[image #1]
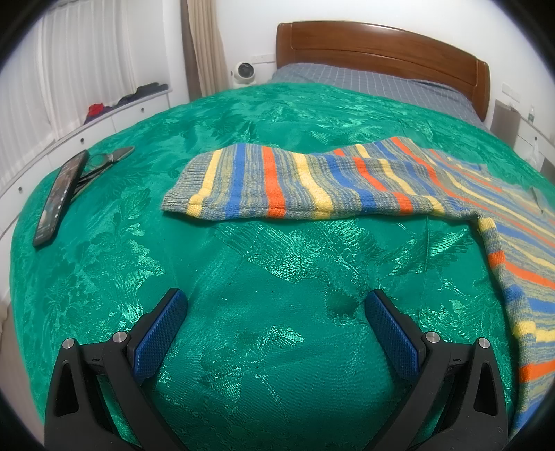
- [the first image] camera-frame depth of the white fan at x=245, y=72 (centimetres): 151.3
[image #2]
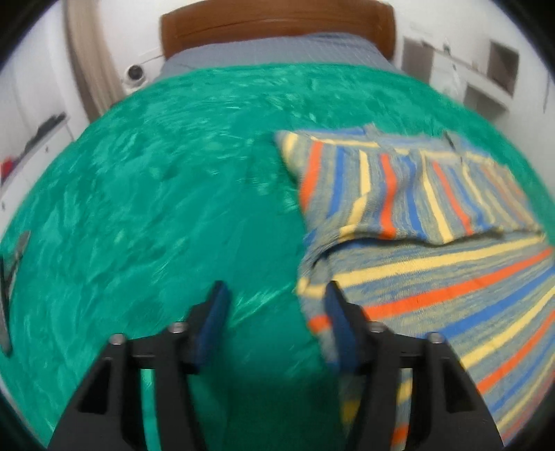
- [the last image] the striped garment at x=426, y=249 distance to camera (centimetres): 12.5
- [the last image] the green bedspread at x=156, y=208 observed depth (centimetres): 17.1
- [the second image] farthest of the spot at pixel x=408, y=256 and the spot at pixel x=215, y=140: spot at pixel x=215, y=140
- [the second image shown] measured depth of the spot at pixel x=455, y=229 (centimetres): 13.1
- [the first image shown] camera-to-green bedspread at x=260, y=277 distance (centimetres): 9.8
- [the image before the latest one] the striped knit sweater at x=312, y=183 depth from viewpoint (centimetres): 14.9
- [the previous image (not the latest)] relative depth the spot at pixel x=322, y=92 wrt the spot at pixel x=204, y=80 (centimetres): -100.3
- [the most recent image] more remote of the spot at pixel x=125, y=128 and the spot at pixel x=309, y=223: spot at pixel x=125, y=128
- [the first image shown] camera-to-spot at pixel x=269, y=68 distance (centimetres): 150.5
